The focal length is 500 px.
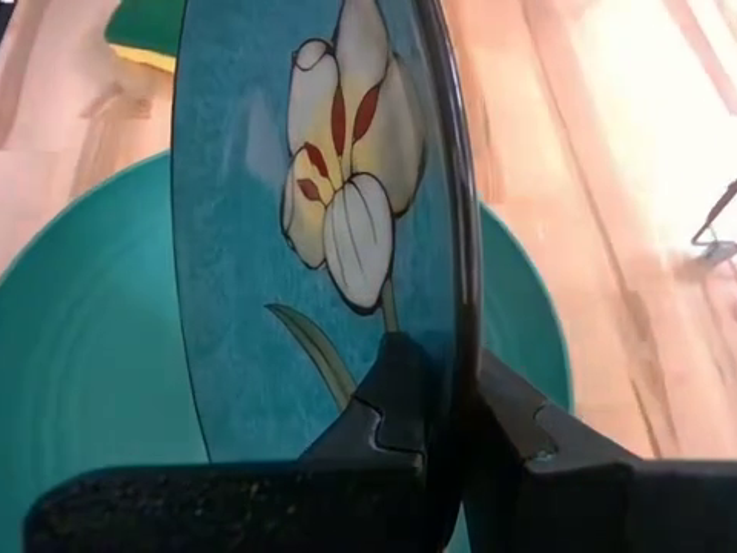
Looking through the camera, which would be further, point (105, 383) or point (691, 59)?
point (691, 59)

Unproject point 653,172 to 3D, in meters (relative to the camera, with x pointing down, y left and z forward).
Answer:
(-0.070, -0.192, 0.321)

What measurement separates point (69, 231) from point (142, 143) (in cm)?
8.8

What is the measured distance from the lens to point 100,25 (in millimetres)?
338

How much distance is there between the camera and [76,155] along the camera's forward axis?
0.291m

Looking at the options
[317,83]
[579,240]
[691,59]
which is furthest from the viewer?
[691,59]

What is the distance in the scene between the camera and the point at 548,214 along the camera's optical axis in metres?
0.299

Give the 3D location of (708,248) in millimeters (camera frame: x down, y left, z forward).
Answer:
(-18, -214, 296)

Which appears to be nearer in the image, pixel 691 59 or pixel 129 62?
pixel 129 62

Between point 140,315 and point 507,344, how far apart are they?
171mm

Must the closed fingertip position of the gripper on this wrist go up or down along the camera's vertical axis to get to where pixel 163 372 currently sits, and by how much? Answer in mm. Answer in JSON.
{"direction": "down", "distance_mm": 25}

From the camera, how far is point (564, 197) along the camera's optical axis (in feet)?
1.003

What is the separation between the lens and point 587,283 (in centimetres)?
27.9

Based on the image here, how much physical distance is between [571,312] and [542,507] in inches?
9.43

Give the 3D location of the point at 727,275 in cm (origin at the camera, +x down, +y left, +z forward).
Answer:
(0.0, -22.0, 28.8)

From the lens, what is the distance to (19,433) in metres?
0.204

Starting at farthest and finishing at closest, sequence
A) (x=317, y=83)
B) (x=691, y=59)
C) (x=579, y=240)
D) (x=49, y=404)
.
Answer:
1. (x=691, y=59)
2. (x=579, y=240)
3. (x=49, y=404)
4. (x=317, y=83)

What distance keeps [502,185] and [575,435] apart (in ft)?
0.860

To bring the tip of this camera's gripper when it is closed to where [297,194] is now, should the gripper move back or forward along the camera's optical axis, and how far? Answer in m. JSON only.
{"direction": "forward", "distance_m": 0.034}

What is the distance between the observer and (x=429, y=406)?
0.263 ft

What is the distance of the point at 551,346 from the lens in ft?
0.716

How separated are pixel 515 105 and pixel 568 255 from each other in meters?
0.120

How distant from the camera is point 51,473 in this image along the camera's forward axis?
0.203m

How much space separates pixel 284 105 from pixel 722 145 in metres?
0.346

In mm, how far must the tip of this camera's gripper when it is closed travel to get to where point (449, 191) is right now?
43

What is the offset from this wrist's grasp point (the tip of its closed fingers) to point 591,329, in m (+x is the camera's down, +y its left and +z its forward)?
(0.012, -0.104, 0.159)
